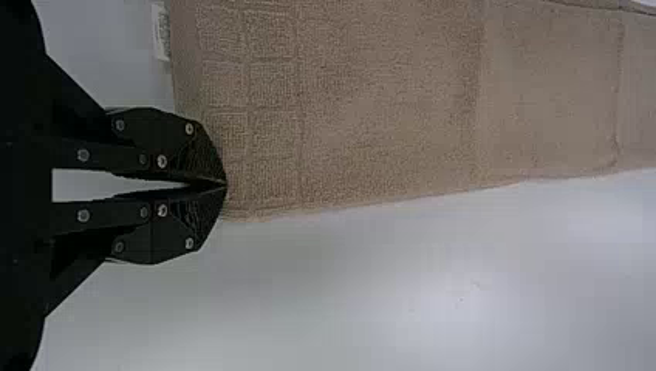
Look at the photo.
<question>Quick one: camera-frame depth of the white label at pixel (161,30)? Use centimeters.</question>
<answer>Looks like 18.4 cm.</answer>
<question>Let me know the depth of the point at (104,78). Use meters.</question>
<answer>Depth: 0.175 m.</answer>
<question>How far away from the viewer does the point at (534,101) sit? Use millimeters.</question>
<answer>312 mm, roughly.</answer>
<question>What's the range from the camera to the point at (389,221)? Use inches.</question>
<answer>The depth is 9.9 in.</answer>
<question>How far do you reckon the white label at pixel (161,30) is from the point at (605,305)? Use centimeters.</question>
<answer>I get 50.7 cm.</answer>
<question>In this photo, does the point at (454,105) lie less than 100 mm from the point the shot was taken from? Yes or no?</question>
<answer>no</answer>
